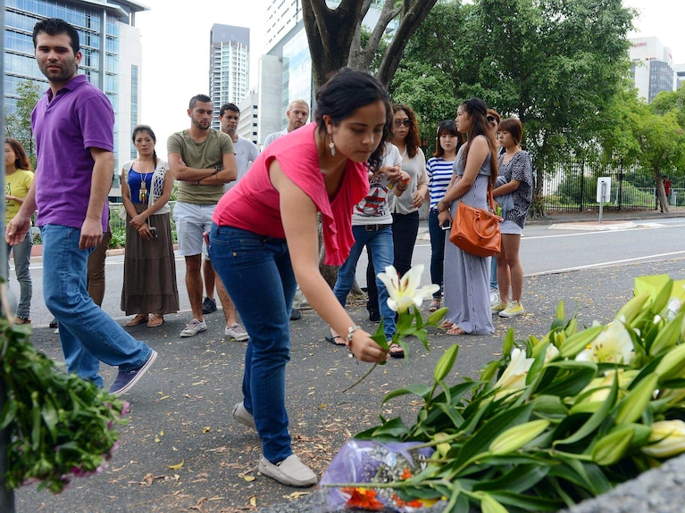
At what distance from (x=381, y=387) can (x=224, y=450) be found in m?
1.27

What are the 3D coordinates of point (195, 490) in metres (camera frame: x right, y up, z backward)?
(-0.65, -1.03, -3.00)

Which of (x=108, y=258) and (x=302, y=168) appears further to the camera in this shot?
(x=108, y=258)

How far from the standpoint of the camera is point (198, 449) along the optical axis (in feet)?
11.4

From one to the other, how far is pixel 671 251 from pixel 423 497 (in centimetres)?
1354

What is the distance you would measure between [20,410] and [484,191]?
507 centimetres

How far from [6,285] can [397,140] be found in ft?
16.7

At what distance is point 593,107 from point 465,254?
19.5 m

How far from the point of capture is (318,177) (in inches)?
99.2

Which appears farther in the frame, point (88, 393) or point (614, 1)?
point (614, 1)

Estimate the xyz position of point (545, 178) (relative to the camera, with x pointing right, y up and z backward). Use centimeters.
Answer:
(827, 317, -2774)

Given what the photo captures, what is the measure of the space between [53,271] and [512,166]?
14.7 feet

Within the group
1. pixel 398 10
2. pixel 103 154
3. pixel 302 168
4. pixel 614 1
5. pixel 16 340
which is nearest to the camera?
pixel 16 340

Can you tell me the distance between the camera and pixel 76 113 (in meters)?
3.92

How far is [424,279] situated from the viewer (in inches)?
375

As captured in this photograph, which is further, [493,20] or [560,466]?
[493,20]

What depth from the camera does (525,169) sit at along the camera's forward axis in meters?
6.65

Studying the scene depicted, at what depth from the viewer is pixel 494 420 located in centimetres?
169

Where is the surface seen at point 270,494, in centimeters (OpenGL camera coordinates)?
(-31, -103, -294)

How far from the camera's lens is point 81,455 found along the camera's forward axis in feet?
4.91

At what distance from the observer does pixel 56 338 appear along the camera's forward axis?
19.8 ft

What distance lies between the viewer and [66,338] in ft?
13.9

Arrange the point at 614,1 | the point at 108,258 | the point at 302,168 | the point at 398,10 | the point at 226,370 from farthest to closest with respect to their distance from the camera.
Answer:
the point at 614,1 > the point at 108,258 > the point at 398,10 > the point at 226,370 > the point at 302,168
